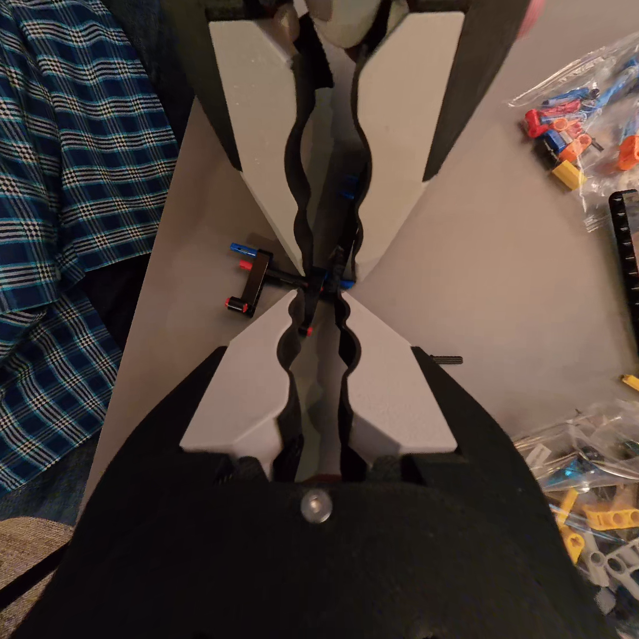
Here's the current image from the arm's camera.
<question>Can you tell me whether point (33, 337) or point (565, 288) is closer to the camera?
A) point (33, 337)
B) point (565, 288)</question>
<answer>B) point (565, 288)</answer>
<question>what depth is point (422, 320) at
A) 4 inches
B) 2 inches
C) 6 inches</question>
<answer>C) 6 inches</answer>
<question>What's the 3D distance point (422, 320) to point (33, 337)?
A) 16 inches
B) 10 inches
C) 6 inches</question>
<answer>B) 10 inches</answer>
